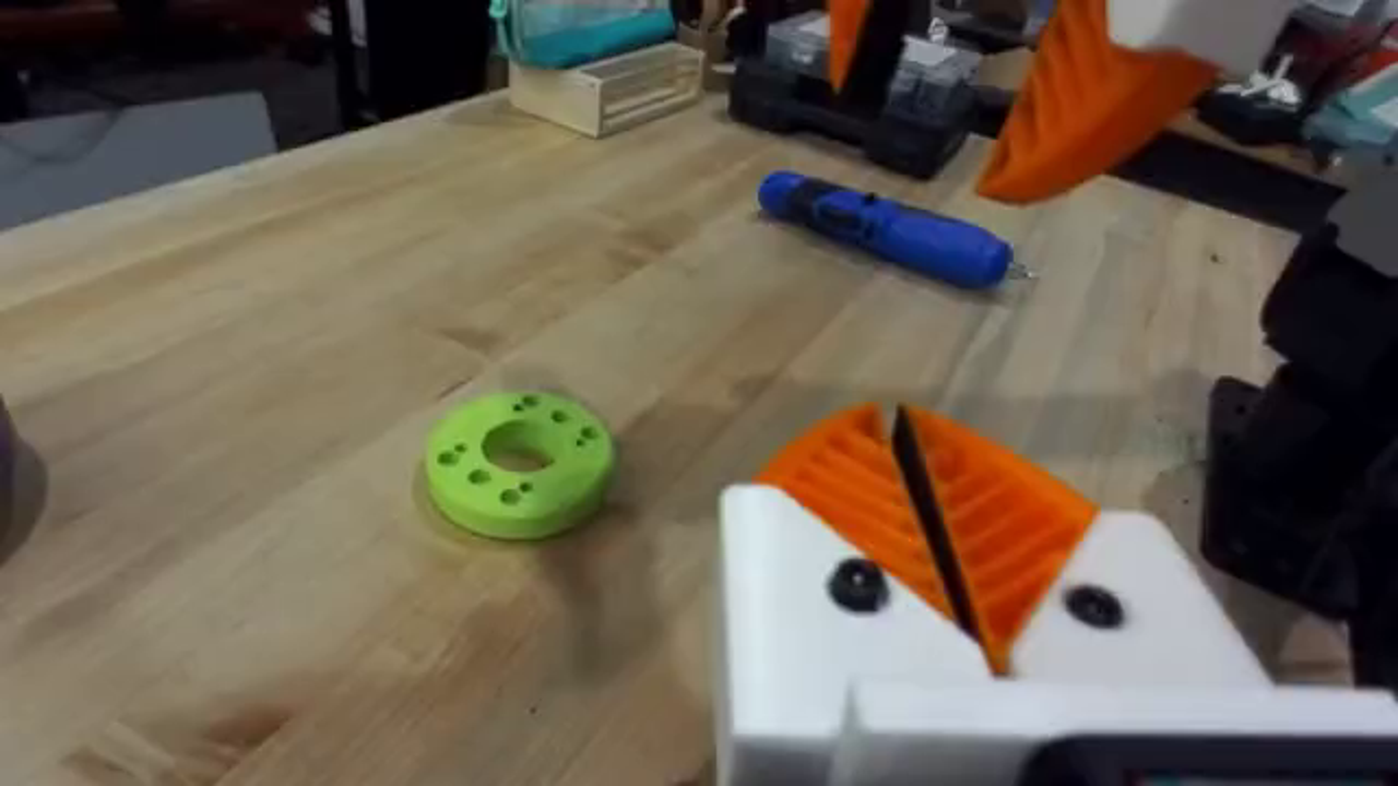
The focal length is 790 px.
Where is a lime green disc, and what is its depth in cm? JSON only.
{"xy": [520, 450], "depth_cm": 40.0}
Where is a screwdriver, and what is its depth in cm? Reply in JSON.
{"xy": [925, 241], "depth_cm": 60.5}
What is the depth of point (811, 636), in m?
0.11
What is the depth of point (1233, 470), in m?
0.45
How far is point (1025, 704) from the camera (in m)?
0.09
